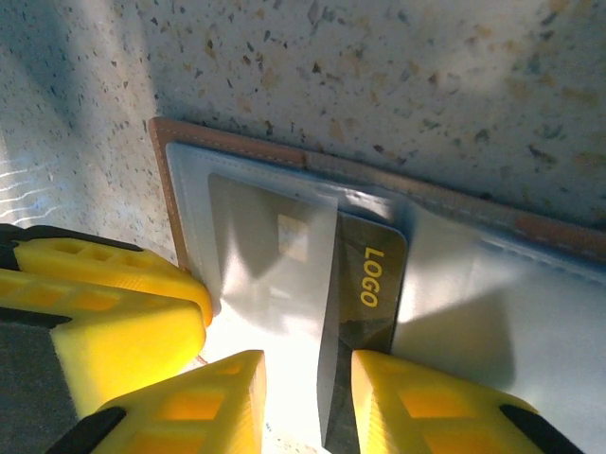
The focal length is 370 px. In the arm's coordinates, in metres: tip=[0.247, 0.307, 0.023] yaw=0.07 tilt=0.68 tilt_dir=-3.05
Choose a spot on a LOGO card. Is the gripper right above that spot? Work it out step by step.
LOGO card: pixel (368, 283)
Going straight down, the gripper lands at: (330, 348)
Error right in the picture ~ 0.011 m
Error up in the picture ~ 0.025 m
Picture right, in the arm's axes = (cos(yaw), sin(yaw)) = (cos(0.07), sin(0.07)) = (0.998, 0.070)
Picture up, in the arm's axes = (-sin(yaw), cos(yaw)) = (-0.070, 0.998)
Move = error right * picture right + error up * picture up = 0.011 * (0.998, 0.070) + 0.025 * (-0.070, 0.998) = (0.009, 0.026) m
New position = tip + move = (0.247, 0.307) + (0.009, 0.026) = (0.256, 0.333) m
Distance to move = sqrt(0.009**2 + 0.026**2) = 0.028 m
Lined up (within 0.02 m)? 0.028 >= 0.02, so no
